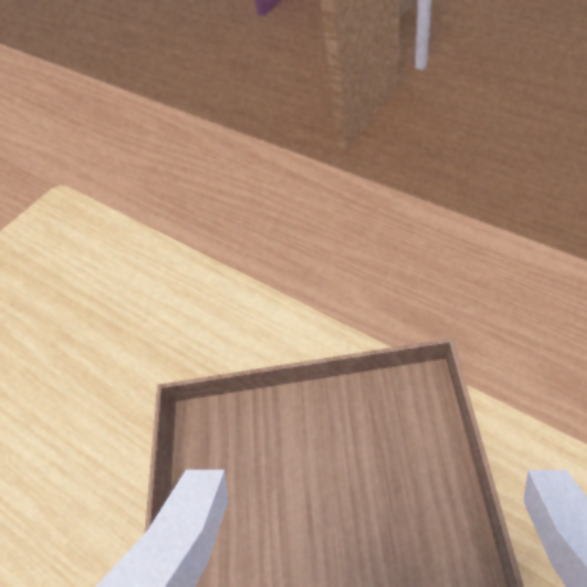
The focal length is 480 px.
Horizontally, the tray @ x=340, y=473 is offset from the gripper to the left.
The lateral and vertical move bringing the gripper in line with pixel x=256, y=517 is 6 cm left and 13 cm down.
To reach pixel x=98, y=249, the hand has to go left.
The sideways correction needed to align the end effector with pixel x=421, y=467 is 3 cm right.
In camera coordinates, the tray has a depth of 29 cm.
